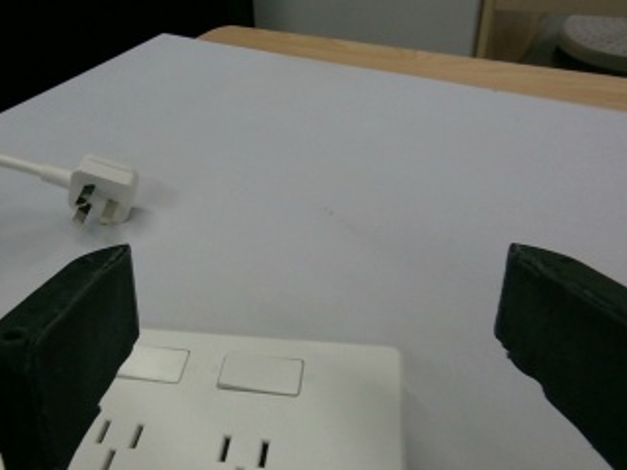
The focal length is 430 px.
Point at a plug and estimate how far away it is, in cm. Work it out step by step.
Pixel: (102, 181)
Edge pixels: (69, 185), (134, 198)
Size in pixels = √((134 - 69)² + (198 - 185)²) = 66 px
Actual size ≈ 3.7 cm
Depth = focal length × actual size / size in pixels = 430 × 3.7 / 66 = 24.1 cm
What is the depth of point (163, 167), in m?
0.31
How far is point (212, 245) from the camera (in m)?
0.24
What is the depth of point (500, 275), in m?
0.19
